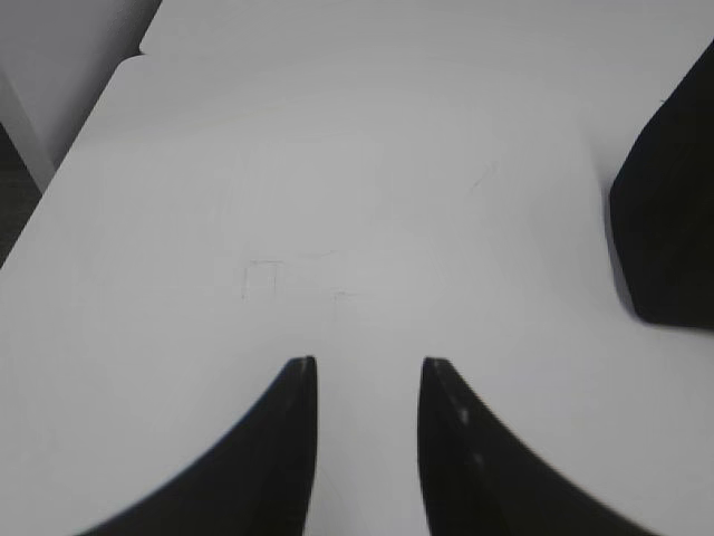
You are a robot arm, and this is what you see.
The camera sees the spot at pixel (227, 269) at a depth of 42.4 centimetres.
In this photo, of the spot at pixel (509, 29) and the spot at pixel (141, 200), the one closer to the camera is the spot at pixel (141, 200).
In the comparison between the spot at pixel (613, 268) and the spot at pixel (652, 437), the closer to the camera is the spot at pixel (652, 437).
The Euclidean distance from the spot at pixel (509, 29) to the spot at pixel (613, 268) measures 34.2 centimetres.
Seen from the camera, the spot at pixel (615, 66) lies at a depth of 58.0 centimetres.
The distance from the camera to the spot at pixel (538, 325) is 39.5 centimetres.
